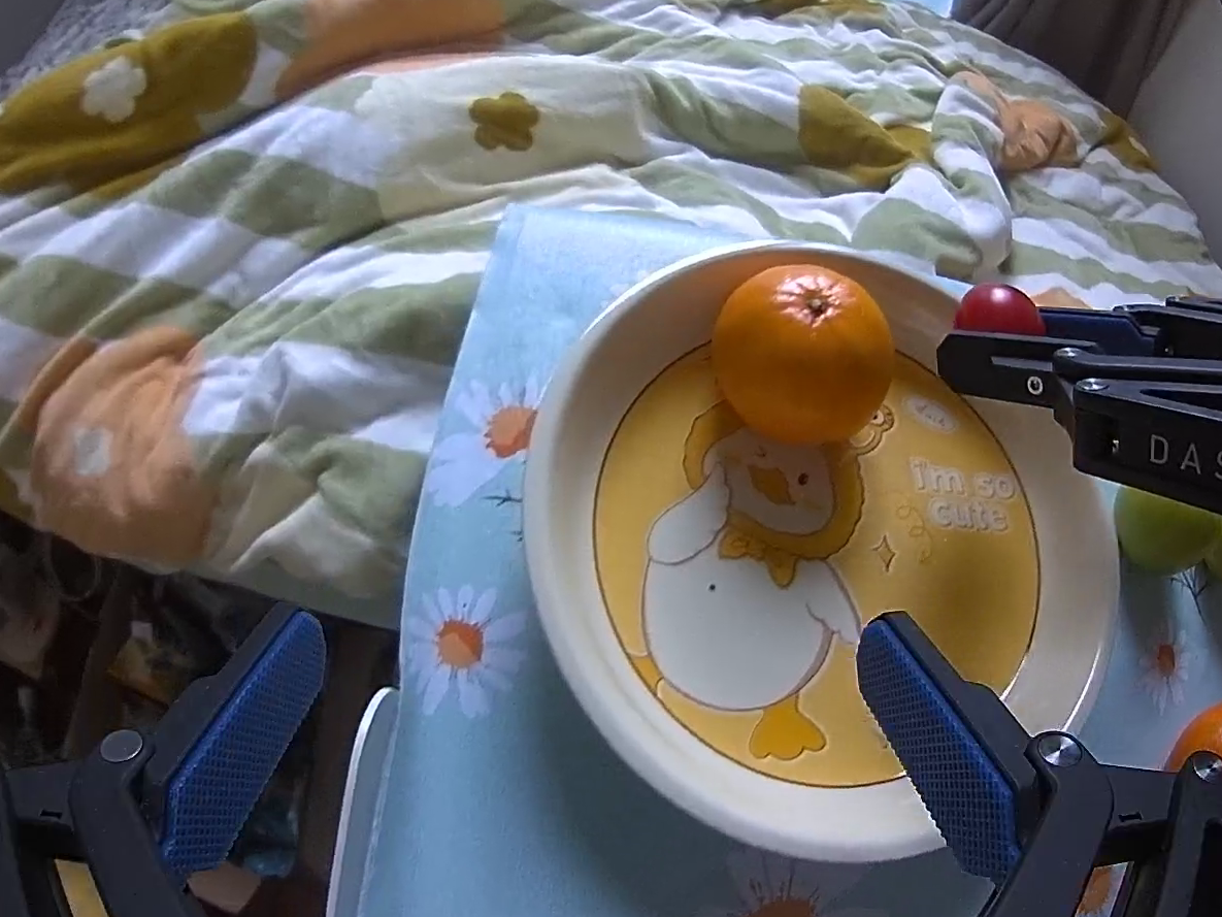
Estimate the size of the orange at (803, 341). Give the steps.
Real size ≈ 5.4 cm
Endpoints: (803, 265), (803, 443)
Size in pixels = 443 − 265 = 178 px
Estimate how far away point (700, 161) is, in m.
0.567
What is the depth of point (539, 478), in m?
0.164
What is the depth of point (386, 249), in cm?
49.6
